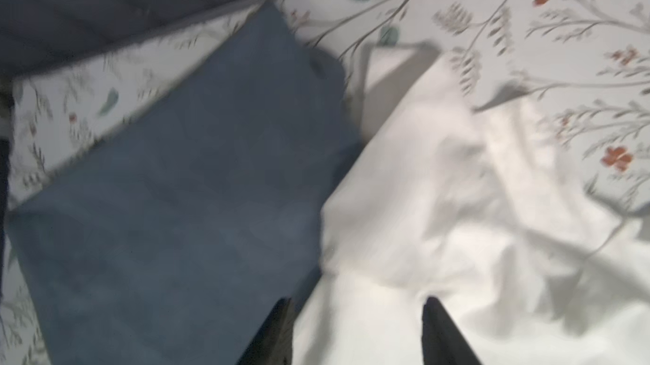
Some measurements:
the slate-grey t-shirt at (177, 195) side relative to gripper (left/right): left
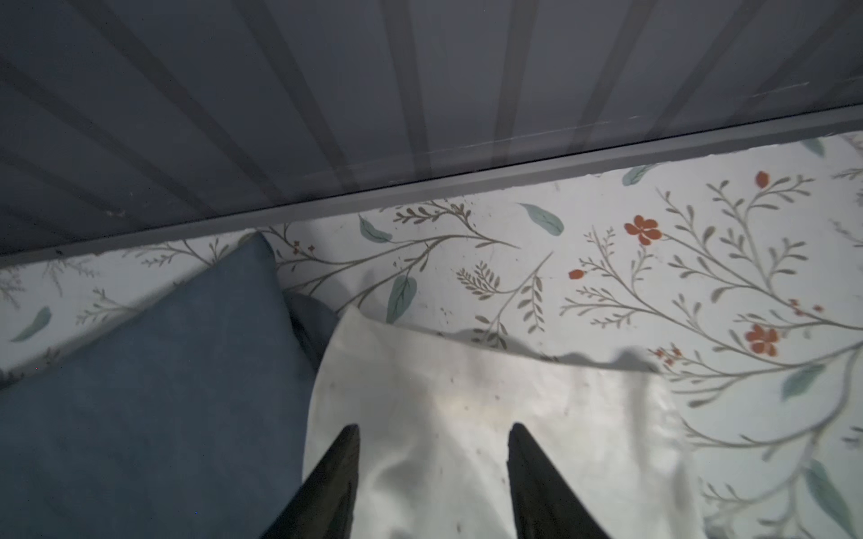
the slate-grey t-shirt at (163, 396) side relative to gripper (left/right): left
